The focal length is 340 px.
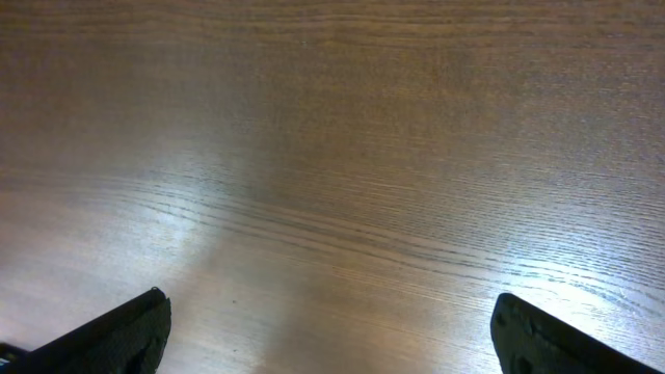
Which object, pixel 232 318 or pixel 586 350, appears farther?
pixel 232 318

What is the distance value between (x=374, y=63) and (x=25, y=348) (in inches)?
28.28

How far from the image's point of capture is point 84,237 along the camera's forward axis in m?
0.399

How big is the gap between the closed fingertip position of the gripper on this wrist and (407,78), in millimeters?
179

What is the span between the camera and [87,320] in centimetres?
46.6

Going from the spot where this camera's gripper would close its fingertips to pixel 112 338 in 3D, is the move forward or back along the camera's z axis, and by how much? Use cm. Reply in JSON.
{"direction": "back", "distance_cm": 2.4}

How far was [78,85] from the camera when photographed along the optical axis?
0.317m

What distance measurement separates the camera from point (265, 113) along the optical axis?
0.882 feet

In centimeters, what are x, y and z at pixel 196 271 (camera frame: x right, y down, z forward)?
(-14.3, 9.2, 36.1)

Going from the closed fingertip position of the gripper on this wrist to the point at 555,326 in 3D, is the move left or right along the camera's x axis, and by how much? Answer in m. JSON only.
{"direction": "right", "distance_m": 0.049}

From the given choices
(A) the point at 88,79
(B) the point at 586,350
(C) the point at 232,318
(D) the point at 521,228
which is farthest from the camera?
(C) the point at 232,318

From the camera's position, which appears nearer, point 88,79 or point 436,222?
point 436,222

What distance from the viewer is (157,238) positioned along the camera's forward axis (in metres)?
0.361

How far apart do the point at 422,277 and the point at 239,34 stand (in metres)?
0.240

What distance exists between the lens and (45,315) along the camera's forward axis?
497 millimetres

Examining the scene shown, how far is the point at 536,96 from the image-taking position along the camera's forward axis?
0.208 metres

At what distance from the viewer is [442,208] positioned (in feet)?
0.829

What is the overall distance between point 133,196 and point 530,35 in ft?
1.215

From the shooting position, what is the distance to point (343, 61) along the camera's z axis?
236mm

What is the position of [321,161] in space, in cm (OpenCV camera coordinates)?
(-0.6, -2.0, 26.9)

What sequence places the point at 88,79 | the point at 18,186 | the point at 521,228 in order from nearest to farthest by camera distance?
the point at 521,228 → the point at 88,79 → the point at 18,186

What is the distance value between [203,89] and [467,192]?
0.223m

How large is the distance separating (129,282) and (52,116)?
202 millimetres

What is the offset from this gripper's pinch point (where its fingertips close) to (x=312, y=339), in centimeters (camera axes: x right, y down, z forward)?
(-1.8, 12.2, 25.0)

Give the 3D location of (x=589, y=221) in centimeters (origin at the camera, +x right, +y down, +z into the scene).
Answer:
(17.5, 2.4, 22.5)

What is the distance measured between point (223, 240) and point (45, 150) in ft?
0.751

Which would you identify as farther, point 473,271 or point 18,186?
point 18,186
